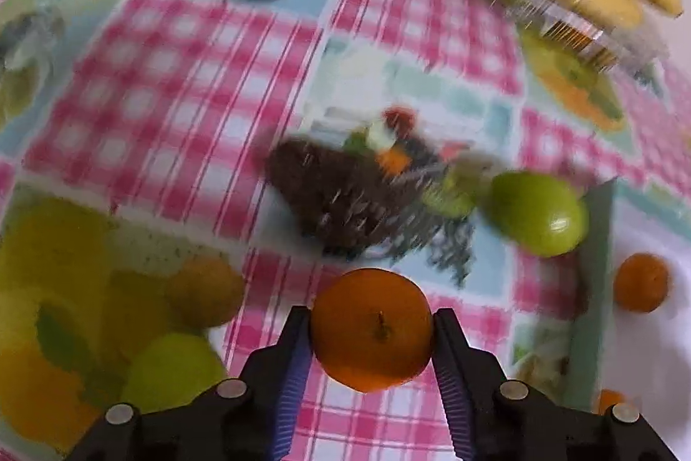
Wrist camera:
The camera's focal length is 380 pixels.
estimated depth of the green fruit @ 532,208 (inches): 6
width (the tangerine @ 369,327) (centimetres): 3
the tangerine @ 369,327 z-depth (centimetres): 10
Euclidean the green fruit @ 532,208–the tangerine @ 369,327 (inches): 4
